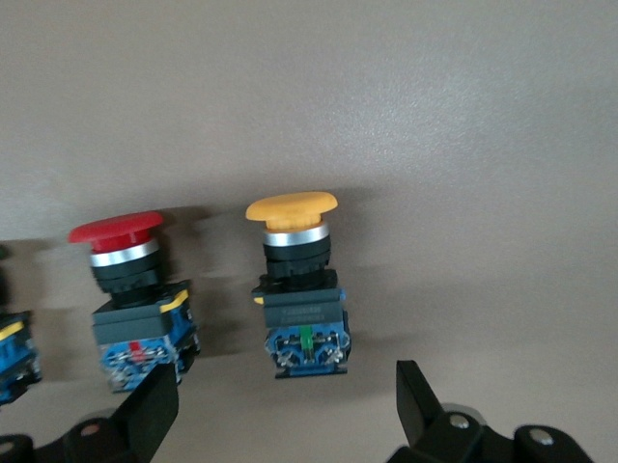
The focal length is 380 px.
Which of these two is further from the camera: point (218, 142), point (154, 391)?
Point (218, 142)
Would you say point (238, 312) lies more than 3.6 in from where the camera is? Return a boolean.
True
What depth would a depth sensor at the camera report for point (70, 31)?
Approx. 6.7 in
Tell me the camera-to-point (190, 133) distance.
Approx. 6.9 in
